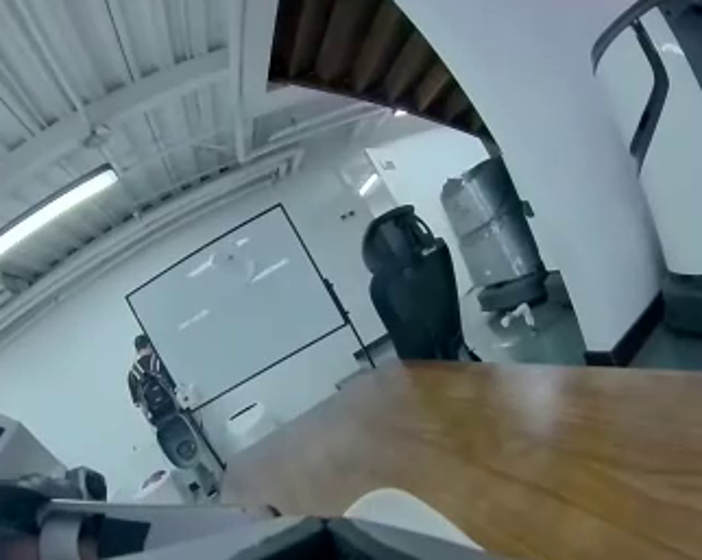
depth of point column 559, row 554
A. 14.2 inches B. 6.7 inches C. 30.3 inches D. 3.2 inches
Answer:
B
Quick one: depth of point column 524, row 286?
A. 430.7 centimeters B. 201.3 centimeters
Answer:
B
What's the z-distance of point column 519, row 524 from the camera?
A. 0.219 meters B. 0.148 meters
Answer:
A
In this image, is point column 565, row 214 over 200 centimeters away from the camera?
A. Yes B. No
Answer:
B
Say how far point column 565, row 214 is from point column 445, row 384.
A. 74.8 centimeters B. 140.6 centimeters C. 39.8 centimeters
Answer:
A
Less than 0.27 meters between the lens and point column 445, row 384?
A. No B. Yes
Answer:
A
